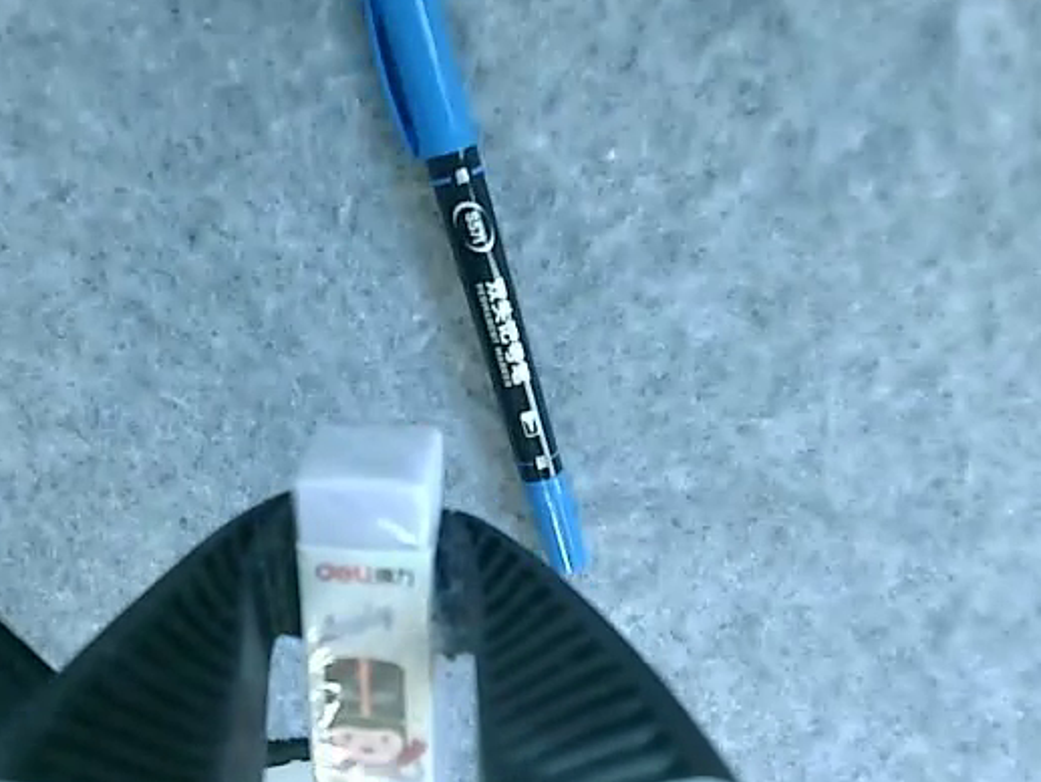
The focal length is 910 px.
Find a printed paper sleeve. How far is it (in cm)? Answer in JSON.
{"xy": [371, 649], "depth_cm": 11.7}
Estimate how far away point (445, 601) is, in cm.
11.4
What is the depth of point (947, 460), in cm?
21.2
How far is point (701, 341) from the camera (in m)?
0.205
